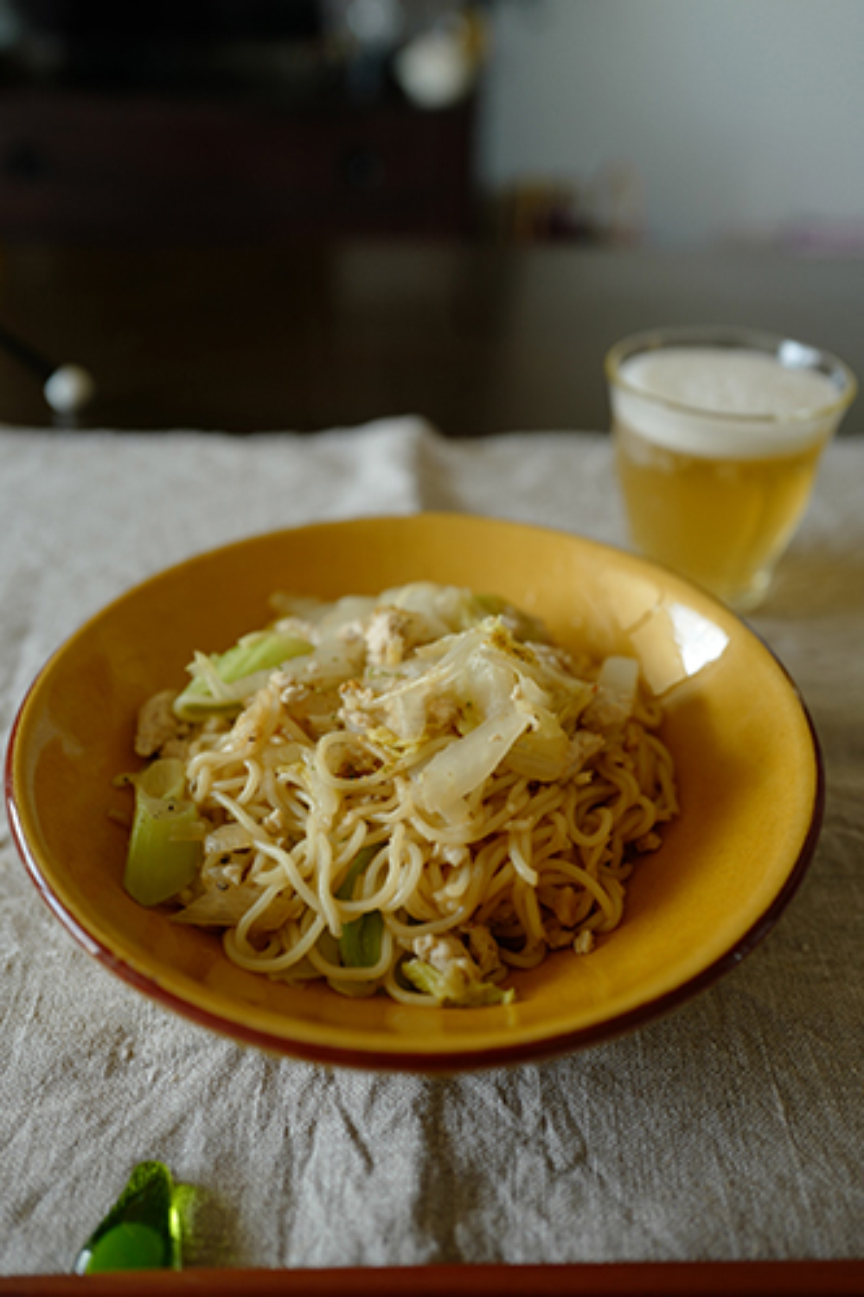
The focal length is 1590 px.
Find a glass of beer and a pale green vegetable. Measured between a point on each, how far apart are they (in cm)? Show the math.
Glass of beer: at (722, 447), depth ~ 53.1 cm
Pale green vegetable: at (162, 833), depth ~ 40.3 cm
Offset across the image ~ 20.1 cm
Depth offset = 53.1 - 40.3 = 12.8 cm
Distance = sqrt(offset across the image**2 + depth offset**2) = sqrt(20.1**2 + 12.8**2) = 23.8 cm
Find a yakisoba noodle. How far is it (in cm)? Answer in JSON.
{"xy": [413, 792], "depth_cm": 40.5}
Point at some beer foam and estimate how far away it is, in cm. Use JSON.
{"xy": [727, 395], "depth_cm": 54.7}
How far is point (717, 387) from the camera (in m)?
0.552
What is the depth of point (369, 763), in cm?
42.2
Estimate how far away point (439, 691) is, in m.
0.413
